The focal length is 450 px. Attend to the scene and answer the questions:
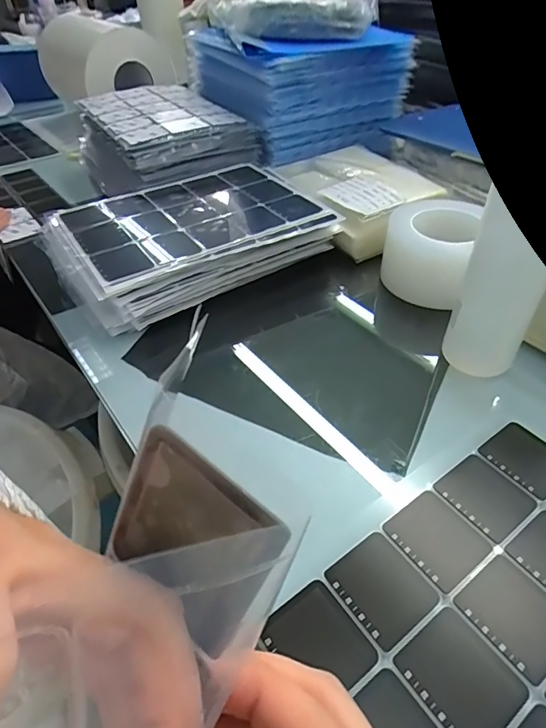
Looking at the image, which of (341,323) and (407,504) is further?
(341,323)

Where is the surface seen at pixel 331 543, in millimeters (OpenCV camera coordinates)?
(39, 121, 304)

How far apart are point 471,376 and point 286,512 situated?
0.725ft

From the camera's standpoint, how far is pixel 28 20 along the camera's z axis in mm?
1584

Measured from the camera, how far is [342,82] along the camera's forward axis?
2.080ft

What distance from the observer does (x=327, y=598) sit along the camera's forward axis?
280mm

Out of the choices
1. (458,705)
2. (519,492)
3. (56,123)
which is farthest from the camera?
(56,123)

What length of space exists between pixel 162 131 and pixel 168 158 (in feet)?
0.12

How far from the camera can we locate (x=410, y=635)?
0.26m

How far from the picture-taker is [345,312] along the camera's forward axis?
1.947ft

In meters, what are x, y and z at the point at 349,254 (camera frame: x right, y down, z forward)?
(0.093, -0.133, 0.547)

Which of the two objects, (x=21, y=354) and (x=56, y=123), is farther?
(x=56, y=123)

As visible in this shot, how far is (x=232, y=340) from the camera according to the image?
545 millimetres

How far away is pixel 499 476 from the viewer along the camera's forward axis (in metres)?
0.34

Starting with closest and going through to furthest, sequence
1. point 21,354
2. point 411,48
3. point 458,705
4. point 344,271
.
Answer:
1. point 458,705
2. point 344,271
3. point 411,48
4. point 21,354

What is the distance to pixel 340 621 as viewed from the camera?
0.888ft

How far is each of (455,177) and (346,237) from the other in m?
0.20

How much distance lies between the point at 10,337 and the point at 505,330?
0.87 meters

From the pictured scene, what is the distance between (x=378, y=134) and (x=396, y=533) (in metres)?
0.63

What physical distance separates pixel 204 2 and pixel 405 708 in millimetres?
1231

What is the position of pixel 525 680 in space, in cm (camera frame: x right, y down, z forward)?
(13.8, 17.3, 24.6)

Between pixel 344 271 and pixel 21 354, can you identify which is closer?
pixel 344 271

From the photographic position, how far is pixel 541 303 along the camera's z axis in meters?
0.39
